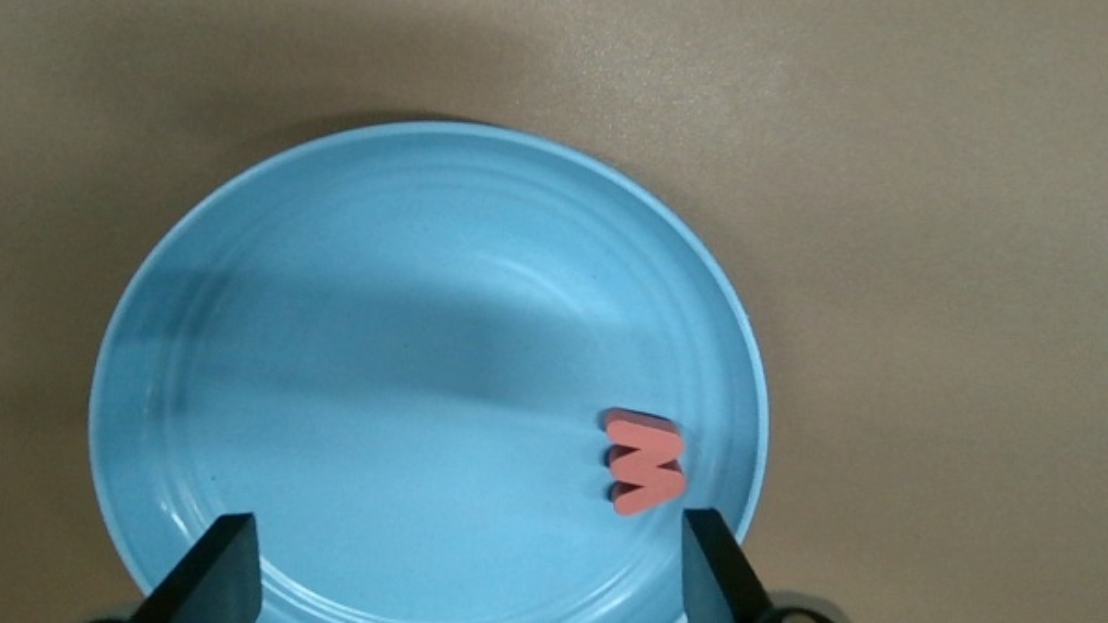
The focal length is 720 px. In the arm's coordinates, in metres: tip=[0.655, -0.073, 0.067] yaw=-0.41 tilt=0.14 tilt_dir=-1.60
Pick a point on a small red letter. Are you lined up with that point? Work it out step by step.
Small red letter: pixel (642, 462)
Spot straight below the gripper: (471, 393)
Gap right in the picture ≈ 0.053 m
Gap up in the picture ≈ -0.023 m
Picture right, in the arm's axes = (cos(yaw), sin(yaw)) = (cos(-0.41), sin(-0.41)) = (0.917, -0.399)
Picture up, in the arm's axes = (-sin(yaw), cos(yaw)) = (0.399, 0.917)
Move = gap right × picture right + gap up × picture up = 0.053 × (0.917, -0.399) + (-0.023) × (0.399, 0.917) = (0.039, -0.042) m
New position = tip + move = (0.655, -0.073) + (0.039, -0.042) = (0.694, -0.115) m
Distance to move = √(0.039² + (-0.042)²) = 0.057 m
Lined up (within 0.02 m)? 0.057 ≥ 0.02, so no
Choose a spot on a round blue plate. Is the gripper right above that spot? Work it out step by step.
Round blue plate: pixel (384, 366)
Spot straight below the gripper: (471, 393)
Gap right in the picture ≈ -0.027 m
Gap up in the picture ≈ 0.010 m
Picture right, in the arm's axes = (cos(yaw), sin(yaw)) = (cos(-0.41), sin(-0.41)) = (0.917, -0.399)
Picture up, in the arm's axes = (-sin(yaw), cos(yaw)) = (0.399, 0.917)
Move = gap right × picture right + gap up × picture up = -0.027 × (0.917, -0.399) + 0.010 × (0.399, 0.917) = (-0.021, 0.020) m
New position = tip + move = (0.655, -0.073) + (-0.021, 0.020) = (0.634, -0.053) m
Distance to move = √((-0.021)² + 0.020²) = 0.029 m
Lined up (within 0.02 m)? 0.029 ≥ 0.02, so no
